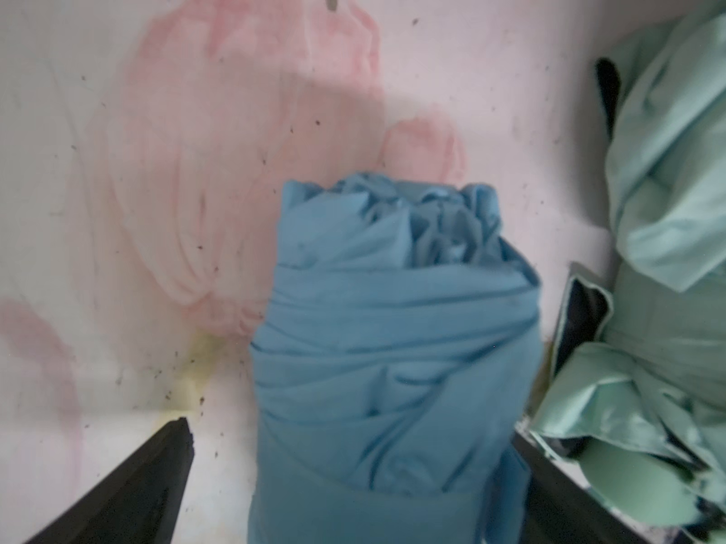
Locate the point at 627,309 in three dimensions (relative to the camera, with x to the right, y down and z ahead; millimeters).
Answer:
(98, 13, 125)

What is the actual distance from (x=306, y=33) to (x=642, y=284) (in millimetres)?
140

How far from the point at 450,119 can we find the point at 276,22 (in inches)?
2.38

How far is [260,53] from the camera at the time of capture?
0.086 metres

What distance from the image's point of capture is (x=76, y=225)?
3.26 inches

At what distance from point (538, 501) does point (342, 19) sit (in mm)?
130

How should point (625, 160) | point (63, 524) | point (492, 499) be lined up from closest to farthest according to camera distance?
point (63, 524) < point (492, 499) < point (625, 160)

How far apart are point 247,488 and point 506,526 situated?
0.086 meters

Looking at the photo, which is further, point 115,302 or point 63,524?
point 115,302

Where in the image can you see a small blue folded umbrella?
(391, 340)

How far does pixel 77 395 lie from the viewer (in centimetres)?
9.2

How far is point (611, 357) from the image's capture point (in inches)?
5.00

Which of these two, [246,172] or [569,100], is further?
[569,100]

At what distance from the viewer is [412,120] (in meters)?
0.100

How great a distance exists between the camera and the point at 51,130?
77 millimetres

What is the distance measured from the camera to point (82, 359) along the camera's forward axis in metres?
0.090

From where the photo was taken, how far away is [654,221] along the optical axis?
0.325ft

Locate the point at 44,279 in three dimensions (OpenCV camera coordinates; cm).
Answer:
(-9.7, 0.2, 8.3)
